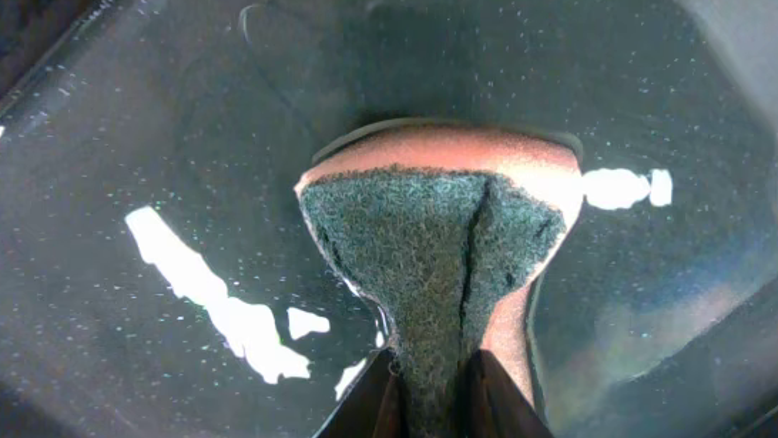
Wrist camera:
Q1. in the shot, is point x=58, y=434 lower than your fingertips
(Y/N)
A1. Y

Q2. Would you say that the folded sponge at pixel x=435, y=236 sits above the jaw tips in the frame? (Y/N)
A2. Y

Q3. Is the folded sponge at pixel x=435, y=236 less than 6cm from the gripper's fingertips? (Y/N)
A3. Y

